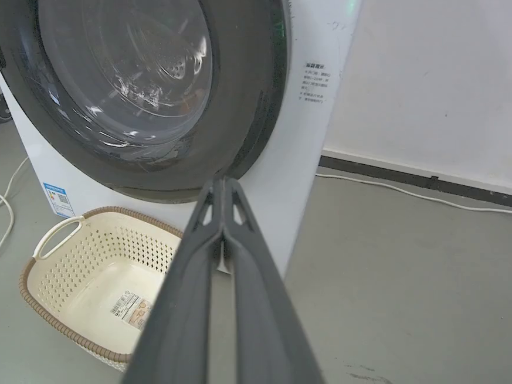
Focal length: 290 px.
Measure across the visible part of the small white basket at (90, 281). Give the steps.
Actual size: about 25.8 cm
Opposite edges: (67, 336), (122, 208)
Size in pixels = sqrt((122 - 67)^2 + (336 - 208)^2) = 139 px
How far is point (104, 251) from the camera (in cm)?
66.1
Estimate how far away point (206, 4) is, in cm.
32.4
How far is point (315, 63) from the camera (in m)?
0.330
